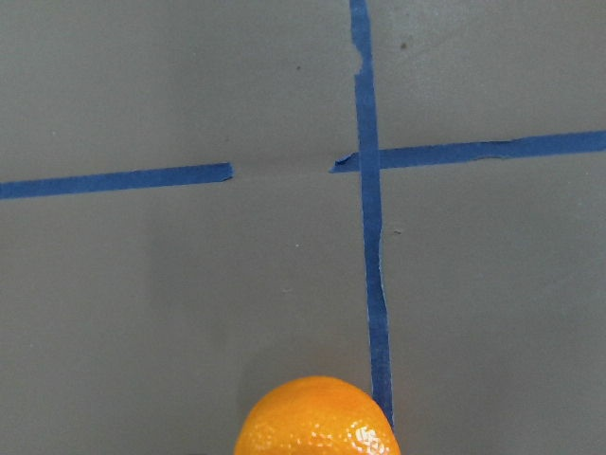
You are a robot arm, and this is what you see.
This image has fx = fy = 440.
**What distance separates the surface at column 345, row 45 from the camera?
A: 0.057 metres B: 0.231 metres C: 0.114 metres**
B

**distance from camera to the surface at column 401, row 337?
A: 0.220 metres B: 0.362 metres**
A

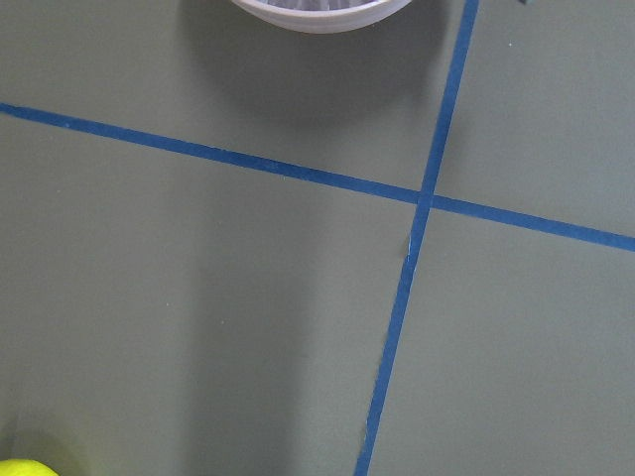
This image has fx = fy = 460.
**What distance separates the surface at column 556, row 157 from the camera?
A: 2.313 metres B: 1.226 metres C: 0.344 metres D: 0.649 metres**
C

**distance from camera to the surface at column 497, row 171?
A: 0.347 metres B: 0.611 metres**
A

